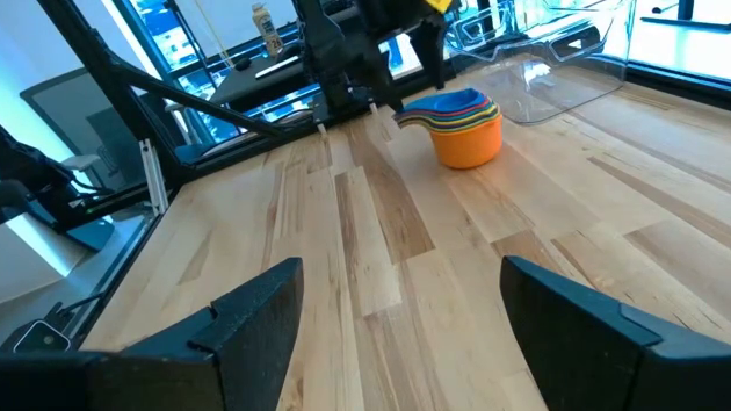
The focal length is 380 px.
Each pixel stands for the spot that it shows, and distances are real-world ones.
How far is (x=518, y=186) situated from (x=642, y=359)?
1.146ft

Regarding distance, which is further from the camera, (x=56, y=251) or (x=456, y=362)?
(x=56, y=251)

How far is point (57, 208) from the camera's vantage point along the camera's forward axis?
0.763 m

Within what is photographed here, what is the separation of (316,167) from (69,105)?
1.983m

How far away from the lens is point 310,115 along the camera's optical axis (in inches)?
30.69

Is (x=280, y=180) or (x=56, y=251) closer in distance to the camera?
(x=280, y=180)

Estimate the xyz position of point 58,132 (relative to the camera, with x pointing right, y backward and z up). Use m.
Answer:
(-1.559, -1.912, 0.368)

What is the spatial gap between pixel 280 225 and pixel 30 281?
612mm

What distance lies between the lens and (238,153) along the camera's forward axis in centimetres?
75.6

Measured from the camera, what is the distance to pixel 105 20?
279.0 cm

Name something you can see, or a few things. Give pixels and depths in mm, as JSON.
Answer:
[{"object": "basket", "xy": [559, 56], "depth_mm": 450}]

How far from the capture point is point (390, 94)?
0.422 meters

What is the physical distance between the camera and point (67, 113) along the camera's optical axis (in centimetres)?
190.6

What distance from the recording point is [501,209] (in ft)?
1.193

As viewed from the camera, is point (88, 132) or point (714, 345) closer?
point (714, 345)

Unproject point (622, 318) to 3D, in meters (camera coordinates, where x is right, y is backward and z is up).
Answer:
(0.047, -0.067, -0.021)

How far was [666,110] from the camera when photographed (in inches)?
15.77

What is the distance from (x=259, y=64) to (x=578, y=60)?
1.079 metres
